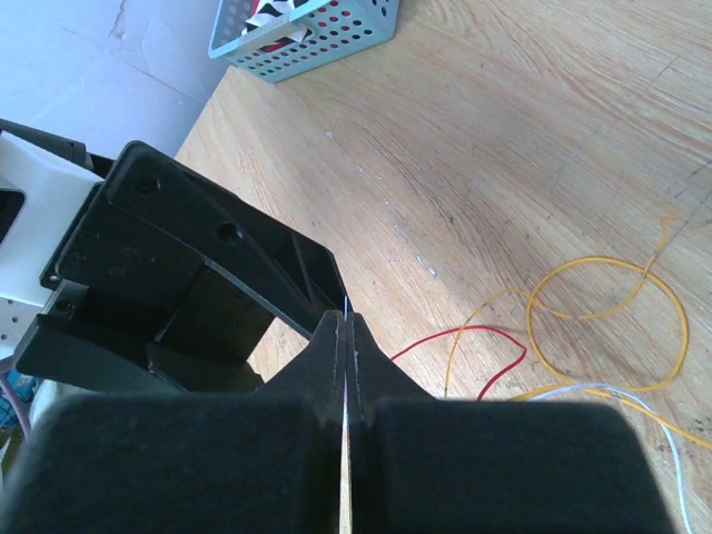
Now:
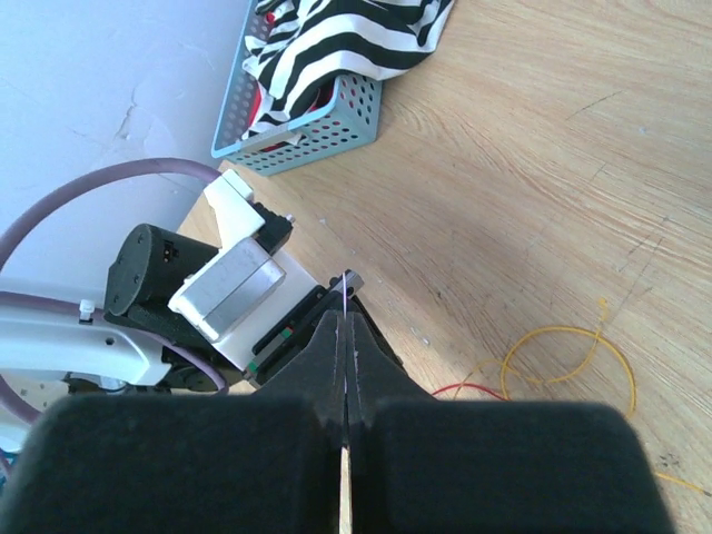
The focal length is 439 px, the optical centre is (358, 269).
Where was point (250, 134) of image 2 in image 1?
[249, 28]
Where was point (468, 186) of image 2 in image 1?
[497, 91]
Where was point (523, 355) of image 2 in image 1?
[542, 293]
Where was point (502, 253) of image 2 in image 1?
[529, 172]
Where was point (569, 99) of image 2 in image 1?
out of view
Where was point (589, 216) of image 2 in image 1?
[644, 127]
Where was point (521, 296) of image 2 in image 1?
[547, 224]
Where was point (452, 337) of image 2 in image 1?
[462, 269]
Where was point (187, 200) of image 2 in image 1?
[191, 113]
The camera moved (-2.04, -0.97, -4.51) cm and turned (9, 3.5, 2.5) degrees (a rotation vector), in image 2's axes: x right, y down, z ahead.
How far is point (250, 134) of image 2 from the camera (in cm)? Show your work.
In image 1: (249, 28)
Lens distortion: small
Corrected for the turn = (249, 28) rotated by (-9, -3.5, -2.5) degrees = (220, 113)
Parallax in x = 220 − 250 = -30 px
Pixels from centre = 220 − 358 = -138 px
Depth = (focal length × move right − pixels from centre × move ahead) / parallax = (439 × (-2.04) − (-138) × (-4.51)) / (-30) = (-895.56 − 622.38) / (-30) = -1517.94 / (-30) = 50.6 cm
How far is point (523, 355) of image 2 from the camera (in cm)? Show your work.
In image 1: (542, 293)
Lens distortion: small
Corrected for the turn = (542, 293) rotated by (-9, -3.5, -2.5) degrees = (517, 354)
Parallax in x = 517 − 523 = -6 px, too small to triangulate
Depth ≈ 31.8 cm
